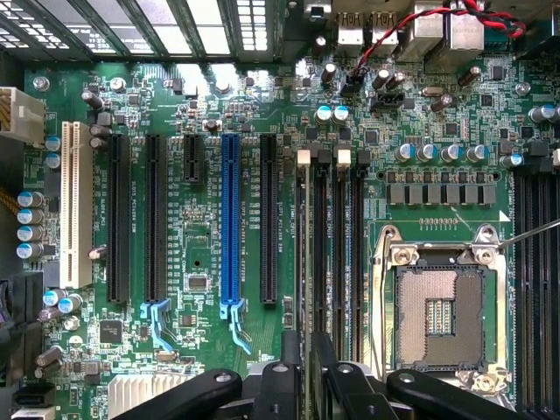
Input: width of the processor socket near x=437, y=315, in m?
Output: 0.048
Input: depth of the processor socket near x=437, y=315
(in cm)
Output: 19.2
